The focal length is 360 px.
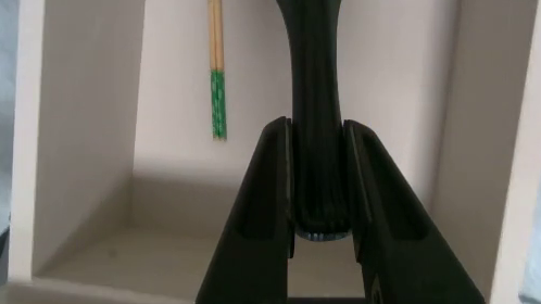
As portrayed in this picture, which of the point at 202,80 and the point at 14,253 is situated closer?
the point at 14,253

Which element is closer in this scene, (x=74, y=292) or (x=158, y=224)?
(x=74, y=292)

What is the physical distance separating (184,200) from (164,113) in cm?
9.9

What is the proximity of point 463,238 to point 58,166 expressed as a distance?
33.3 cm

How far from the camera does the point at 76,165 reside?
311mm

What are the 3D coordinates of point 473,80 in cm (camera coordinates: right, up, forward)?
(17.4, 6.1, 29.1)

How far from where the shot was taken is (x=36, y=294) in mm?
275

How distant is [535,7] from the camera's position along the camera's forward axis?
0.212 metres

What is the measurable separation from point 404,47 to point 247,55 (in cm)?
16.5

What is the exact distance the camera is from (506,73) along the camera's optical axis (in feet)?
0.780

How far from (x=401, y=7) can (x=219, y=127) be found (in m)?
0.227

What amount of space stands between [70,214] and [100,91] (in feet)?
0.362

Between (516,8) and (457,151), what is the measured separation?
12.8 cm

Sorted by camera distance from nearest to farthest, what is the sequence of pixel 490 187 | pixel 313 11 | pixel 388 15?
1. pixel 313 11
2. pixel 490 187
3. pixel 388 15

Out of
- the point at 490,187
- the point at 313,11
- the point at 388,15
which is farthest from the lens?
the point at 388,15

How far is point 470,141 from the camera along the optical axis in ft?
0.937

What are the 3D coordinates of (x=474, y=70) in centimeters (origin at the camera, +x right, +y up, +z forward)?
(17.5, 7.0, 29.0)

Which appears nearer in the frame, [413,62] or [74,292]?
[74,292]

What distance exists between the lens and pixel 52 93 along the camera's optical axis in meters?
0.271

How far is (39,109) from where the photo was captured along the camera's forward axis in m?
0.262

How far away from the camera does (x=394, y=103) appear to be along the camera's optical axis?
0.362 metres

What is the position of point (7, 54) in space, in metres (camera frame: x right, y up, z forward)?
(-0.605, 0.225, 0.835)

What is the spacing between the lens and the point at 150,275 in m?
0.307
